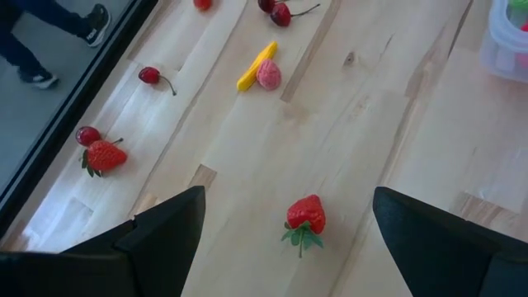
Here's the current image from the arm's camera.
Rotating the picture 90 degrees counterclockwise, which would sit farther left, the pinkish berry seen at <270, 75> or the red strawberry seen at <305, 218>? the pinkish berry
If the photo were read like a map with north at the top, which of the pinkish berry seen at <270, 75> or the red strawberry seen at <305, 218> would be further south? the red strawberry
